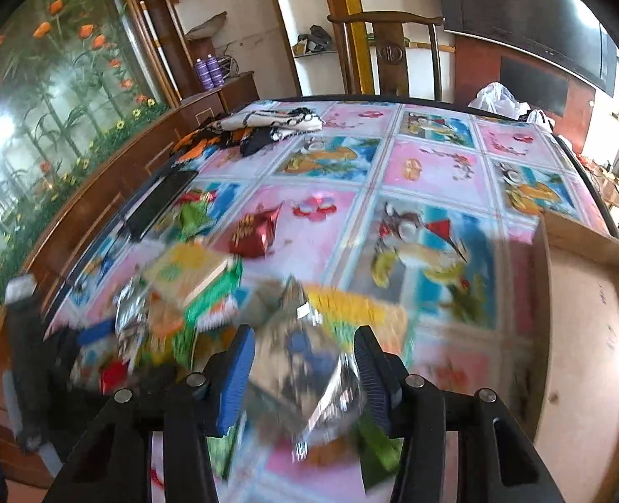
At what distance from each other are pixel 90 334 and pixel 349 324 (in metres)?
0.255

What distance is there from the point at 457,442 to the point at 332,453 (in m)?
0.084

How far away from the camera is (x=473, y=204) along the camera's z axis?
0.779 feet

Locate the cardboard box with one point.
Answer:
(582, 310)

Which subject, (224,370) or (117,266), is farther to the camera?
(117,266)

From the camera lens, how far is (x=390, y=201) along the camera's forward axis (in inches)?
10.21

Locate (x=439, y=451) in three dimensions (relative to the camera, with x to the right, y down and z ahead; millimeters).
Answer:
(32, 47, 41)

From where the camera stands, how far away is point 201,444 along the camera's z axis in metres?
0.047

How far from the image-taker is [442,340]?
15.9 centimetres

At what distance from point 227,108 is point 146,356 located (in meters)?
1.498

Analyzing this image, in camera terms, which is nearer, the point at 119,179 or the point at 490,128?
the point at 490,128

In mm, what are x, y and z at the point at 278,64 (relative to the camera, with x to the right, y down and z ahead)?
(-188, -1209, 1313)

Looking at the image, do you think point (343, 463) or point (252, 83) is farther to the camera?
point (252, 83)

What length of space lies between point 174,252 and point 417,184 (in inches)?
10.31

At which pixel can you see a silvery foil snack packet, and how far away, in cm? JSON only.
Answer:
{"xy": [307, 385], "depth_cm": 12.8}

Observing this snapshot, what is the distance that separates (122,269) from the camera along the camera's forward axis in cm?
27.9

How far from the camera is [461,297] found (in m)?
0.176

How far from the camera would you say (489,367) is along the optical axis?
0.136 meters

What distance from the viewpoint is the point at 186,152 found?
18.52 inches
